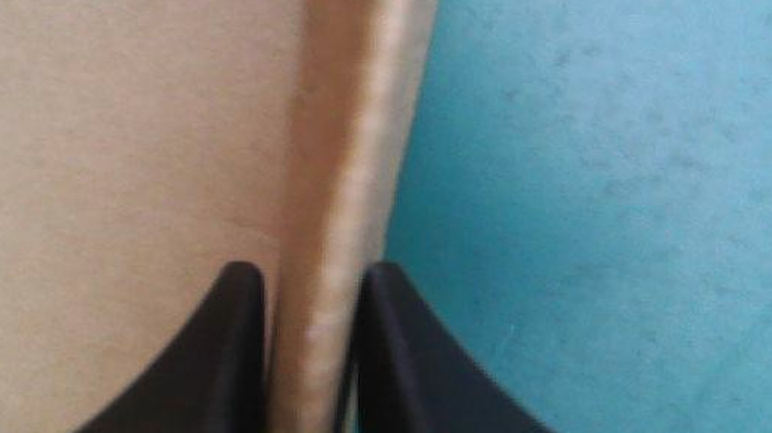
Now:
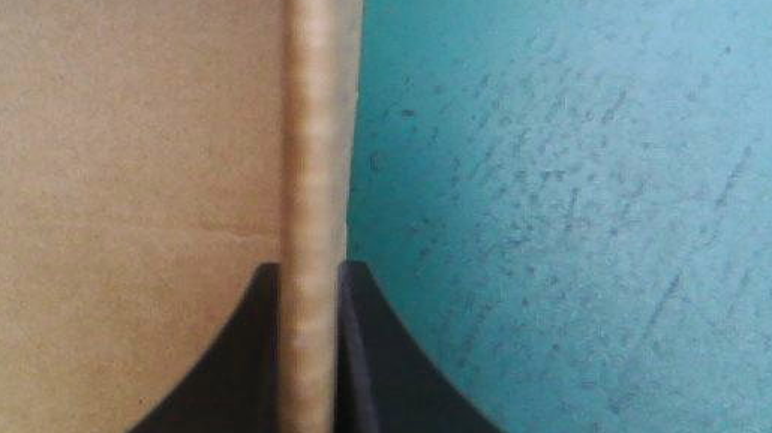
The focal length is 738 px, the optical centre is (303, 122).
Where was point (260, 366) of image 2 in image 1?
on the gripper
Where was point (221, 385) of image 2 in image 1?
on the gripper
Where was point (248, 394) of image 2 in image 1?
on the gripper
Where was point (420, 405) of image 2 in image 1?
on the gripper
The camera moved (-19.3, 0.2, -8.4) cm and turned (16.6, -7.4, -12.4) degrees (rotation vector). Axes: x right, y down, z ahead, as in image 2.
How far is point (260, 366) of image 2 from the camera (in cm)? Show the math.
Same point in image 1: it moves with the camera, so can't triangulate
Depth by eye ≈ 8.6 cm
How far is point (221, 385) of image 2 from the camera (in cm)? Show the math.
Same point in image 1: it moves with the camera, so can't triangulate
Depth by eye ≈ 8.2 cm
